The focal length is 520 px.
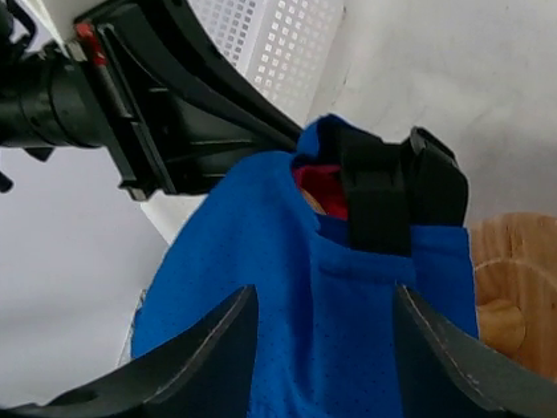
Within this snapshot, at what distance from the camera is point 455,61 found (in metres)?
0.422

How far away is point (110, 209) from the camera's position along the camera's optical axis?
846 mm

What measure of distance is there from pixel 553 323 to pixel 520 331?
0.067 feet

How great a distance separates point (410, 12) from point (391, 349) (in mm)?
395

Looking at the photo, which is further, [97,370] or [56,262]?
[97,370]

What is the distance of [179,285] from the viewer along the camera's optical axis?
0.215 m

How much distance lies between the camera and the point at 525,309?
0.304 meters

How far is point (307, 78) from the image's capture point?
568 millimetres

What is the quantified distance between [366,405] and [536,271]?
0.191 meters

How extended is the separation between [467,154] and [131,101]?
25.5cm

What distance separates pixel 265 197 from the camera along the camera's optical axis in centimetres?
20.1

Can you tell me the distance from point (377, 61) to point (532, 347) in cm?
31.5

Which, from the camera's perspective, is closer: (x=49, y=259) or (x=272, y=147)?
(x=272, y=147)

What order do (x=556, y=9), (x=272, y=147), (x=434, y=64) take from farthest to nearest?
(x=434, y=64) → (x=556, y=9) → (x=272, y=147)

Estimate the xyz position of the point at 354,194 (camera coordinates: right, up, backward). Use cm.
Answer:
(2.7, 0.5, -18.3)

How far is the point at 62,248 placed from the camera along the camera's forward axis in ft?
2.760

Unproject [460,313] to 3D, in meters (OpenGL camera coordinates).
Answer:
(0.063, -0.036, -0.172)

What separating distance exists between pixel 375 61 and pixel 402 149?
33.9 cm

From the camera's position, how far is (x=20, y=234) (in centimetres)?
80.3

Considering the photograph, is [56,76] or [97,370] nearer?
[56,76]

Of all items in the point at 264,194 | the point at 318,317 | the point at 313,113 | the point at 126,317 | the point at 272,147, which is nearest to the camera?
the point at 318,317

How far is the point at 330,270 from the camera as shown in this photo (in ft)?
0.567

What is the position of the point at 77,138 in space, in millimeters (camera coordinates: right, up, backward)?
(-111, 39, -301)
